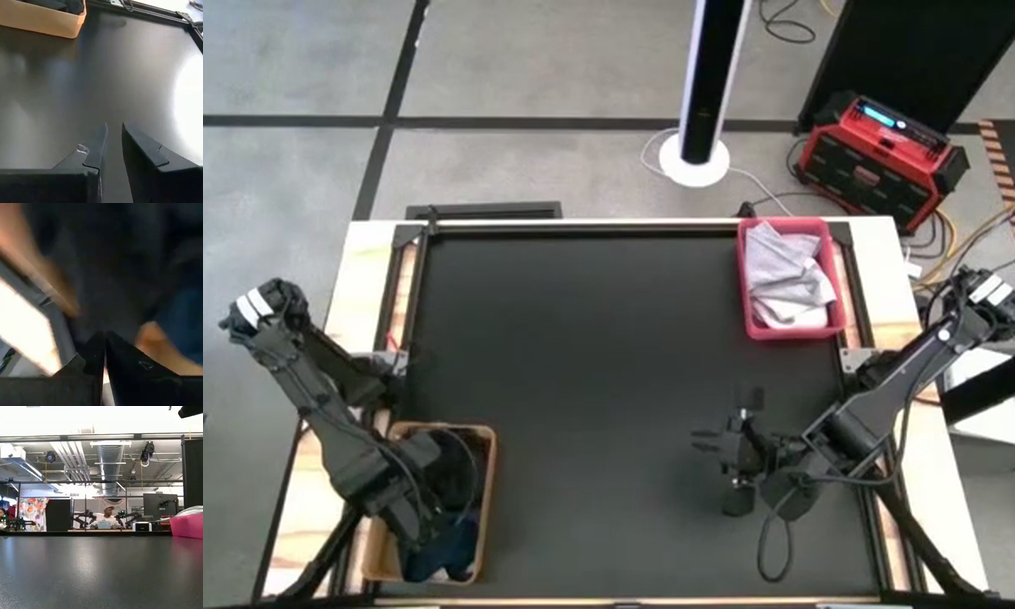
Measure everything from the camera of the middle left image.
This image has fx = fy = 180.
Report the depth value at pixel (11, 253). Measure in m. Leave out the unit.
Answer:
0.156
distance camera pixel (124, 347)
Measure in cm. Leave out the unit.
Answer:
8.1
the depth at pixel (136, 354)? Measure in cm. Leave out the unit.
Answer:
7.4
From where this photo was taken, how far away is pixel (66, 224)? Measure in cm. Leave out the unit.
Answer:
13.5
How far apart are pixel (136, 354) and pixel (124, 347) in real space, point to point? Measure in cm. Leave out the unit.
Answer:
0.8
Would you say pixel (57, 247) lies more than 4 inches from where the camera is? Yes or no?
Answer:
Yes.
